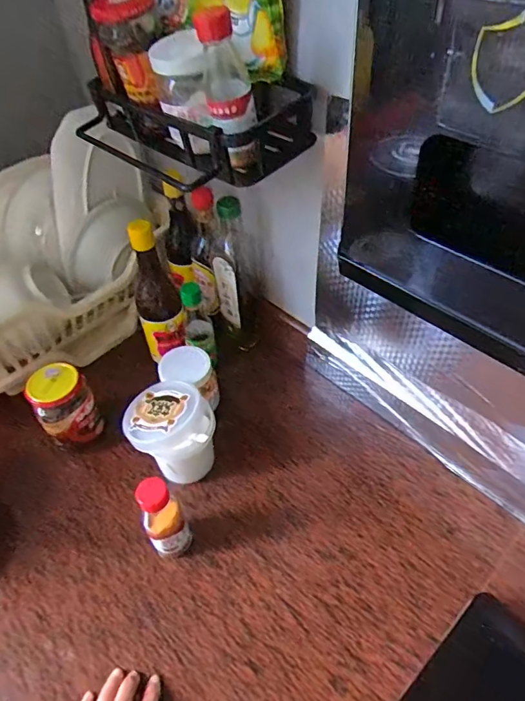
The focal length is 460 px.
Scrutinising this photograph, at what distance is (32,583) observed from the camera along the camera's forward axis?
561 millimetres

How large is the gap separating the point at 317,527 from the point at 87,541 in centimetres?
29.0

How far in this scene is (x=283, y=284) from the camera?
710 mm

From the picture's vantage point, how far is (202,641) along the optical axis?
51.5 centimetres

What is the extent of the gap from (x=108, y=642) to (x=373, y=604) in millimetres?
301

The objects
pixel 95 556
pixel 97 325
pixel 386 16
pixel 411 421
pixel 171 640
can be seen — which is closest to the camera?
pixel 386 16

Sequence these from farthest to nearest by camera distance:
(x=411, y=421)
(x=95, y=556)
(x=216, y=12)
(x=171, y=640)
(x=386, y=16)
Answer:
(x=411, y=421)
(x=95, y=556)
(x=171, y=640)
(x=216, y=12)
(x=386, y=16)

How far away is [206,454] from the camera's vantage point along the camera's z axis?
0.61 meters

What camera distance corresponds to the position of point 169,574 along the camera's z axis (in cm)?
55.3

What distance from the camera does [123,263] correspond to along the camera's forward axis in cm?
74.8

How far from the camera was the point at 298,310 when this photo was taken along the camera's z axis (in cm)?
71.4

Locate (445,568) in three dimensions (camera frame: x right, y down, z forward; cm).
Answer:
(21.5, 25.5, 54.4)

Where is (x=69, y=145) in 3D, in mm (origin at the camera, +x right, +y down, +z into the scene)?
(-271, -288, 655)

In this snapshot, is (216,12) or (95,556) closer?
(216,12)

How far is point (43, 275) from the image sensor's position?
27.85 inches

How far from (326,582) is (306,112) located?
1.745ft

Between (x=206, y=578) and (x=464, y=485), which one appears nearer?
(x=206, y=578)

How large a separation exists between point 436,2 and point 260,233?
39.8cm

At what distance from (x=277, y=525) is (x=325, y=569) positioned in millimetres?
77

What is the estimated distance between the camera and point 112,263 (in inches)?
29.80

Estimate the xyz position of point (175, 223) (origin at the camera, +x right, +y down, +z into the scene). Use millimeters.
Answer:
(-138, -203, 742)

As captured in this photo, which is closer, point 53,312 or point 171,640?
point 171,640

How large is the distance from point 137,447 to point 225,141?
36.3 centimetres
